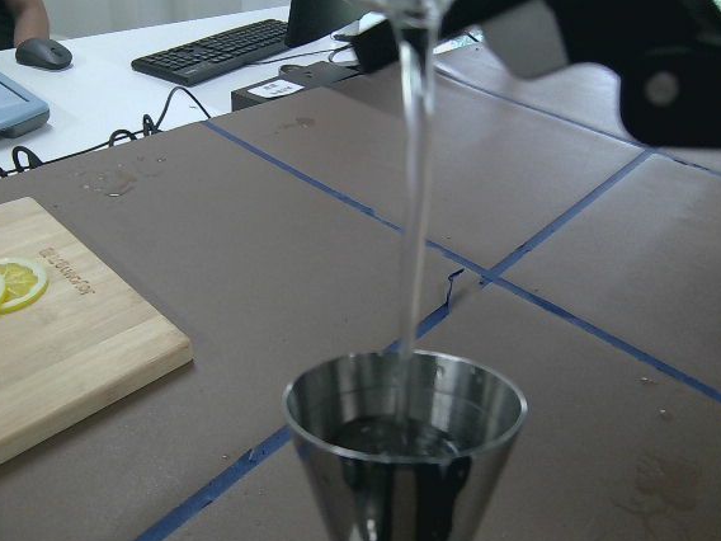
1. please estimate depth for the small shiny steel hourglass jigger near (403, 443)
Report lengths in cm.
13.3 cm
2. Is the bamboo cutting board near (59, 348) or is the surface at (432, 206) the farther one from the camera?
the surface at (432, 206)
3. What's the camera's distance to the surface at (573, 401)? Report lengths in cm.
39.1 cm
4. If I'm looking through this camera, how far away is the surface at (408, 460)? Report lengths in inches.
3.8 in
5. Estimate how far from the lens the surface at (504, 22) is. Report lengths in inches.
3.9 in
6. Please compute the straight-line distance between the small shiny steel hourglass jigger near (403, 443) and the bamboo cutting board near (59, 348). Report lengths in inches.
11.9 in
